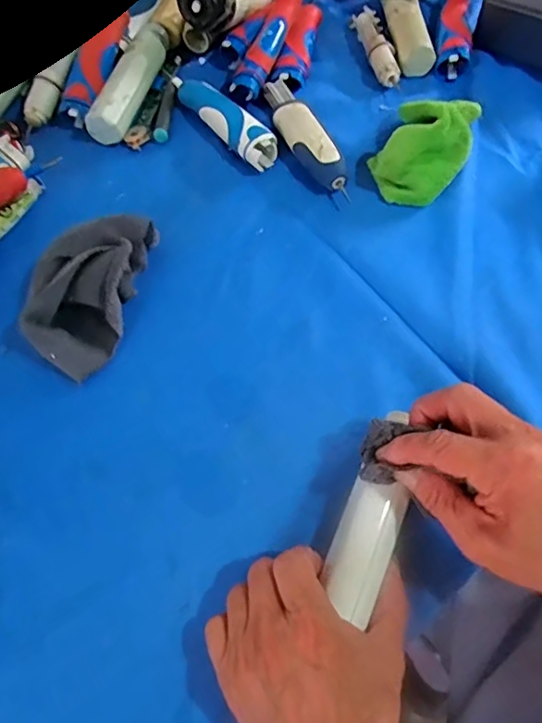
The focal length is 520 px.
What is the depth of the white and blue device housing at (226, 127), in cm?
47.7
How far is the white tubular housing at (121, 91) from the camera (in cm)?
49.9
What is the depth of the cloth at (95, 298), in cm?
39.6
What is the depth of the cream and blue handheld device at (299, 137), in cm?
46.2
